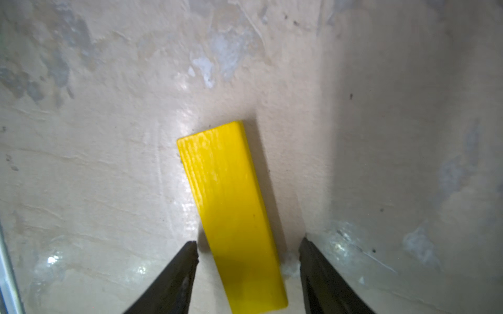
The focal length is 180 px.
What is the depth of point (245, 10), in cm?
8.3
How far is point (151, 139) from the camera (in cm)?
9.5
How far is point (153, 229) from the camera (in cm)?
10.3
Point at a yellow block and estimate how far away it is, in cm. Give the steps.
Position in the image: (215, 156)
Edge pixels: (204, 229), (266, 212)
Size in pixels = sqrt((266 - 204)^2 + (229 - 212)^2) = 64 px
True size: about 3.1 cm
Depth = focal length * true size / size in pixels = 180 * 3.1 / 64 = 8.7 cm
